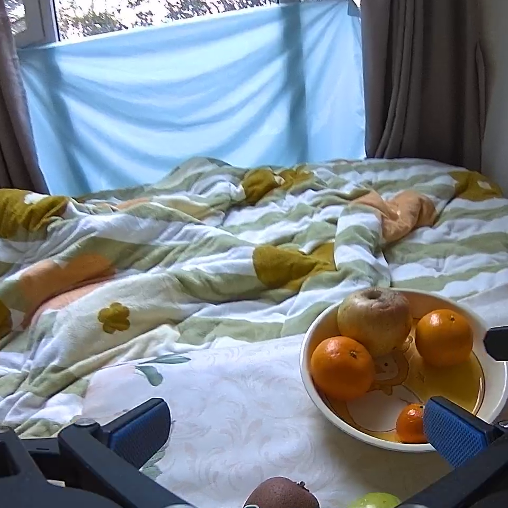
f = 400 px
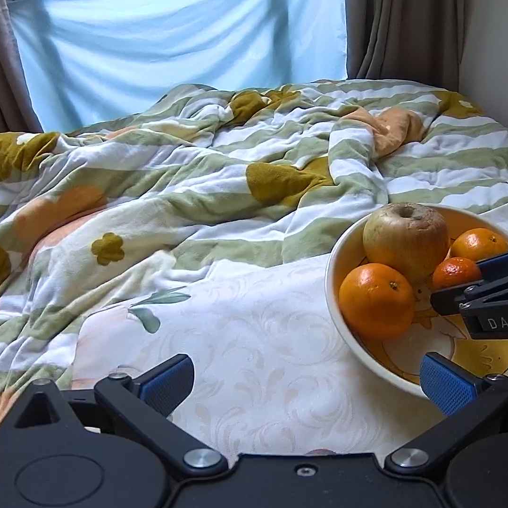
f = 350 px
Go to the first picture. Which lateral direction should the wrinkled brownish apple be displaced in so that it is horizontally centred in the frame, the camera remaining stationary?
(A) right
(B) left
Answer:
B
